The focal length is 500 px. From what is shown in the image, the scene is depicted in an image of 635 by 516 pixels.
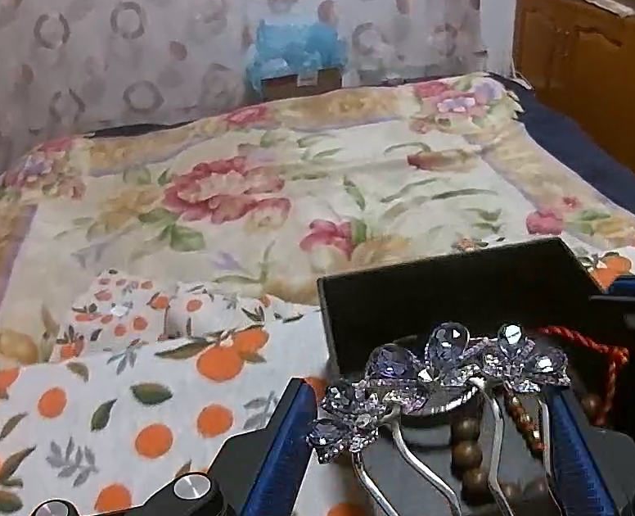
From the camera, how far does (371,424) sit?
10.8 centimetres

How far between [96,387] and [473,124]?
3.679 ft

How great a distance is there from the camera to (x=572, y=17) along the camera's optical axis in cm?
159.2

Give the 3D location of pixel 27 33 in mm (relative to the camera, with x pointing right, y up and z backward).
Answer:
(-1202, 853, -1616)

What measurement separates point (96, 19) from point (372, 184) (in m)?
1.432

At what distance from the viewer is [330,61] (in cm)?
185.0

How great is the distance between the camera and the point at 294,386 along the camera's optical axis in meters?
0.116

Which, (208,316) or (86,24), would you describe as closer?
(208,316)

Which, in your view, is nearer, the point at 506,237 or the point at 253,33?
the point at 506,237

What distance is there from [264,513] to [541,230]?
821 mm

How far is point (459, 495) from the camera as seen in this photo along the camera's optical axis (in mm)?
197

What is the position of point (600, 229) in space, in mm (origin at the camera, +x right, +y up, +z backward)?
(489, 51, -778)

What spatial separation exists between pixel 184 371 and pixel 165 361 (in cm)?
1.5

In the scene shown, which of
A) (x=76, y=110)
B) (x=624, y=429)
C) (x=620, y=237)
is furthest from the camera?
(x=76, y=110)

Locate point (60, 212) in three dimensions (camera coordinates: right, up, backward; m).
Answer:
(-0.577, 0.098, -1.010)

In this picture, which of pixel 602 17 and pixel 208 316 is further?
pixel 602 17

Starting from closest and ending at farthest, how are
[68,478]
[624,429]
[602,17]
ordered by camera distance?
[624,429] < [68,478] < [602,17]

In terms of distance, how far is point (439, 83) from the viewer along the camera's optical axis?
135.8 cm

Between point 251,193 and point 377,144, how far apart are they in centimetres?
32.3

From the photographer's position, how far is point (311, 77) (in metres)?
1.795

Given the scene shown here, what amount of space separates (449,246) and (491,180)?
0.830ft

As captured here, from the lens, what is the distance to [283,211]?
929 mm

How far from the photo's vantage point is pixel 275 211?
932 mm
